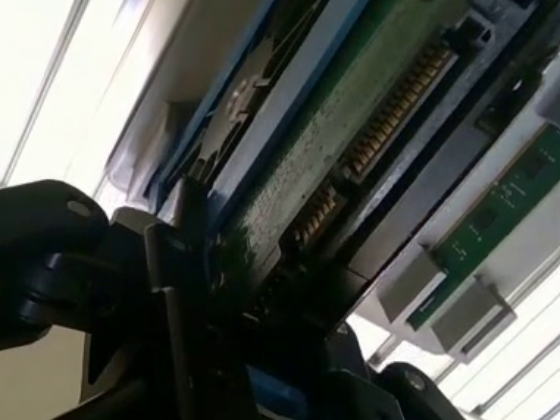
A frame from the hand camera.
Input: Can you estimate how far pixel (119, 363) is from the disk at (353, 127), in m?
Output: 0.061 meters
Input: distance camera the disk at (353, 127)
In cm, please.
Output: 11.3 centimeters
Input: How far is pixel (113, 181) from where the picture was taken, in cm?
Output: 26.5 centimeters
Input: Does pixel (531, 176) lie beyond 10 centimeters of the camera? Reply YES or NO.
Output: YES
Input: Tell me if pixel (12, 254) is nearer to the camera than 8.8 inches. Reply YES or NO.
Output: YES
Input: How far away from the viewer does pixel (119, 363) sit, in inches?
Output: 3.9 inches
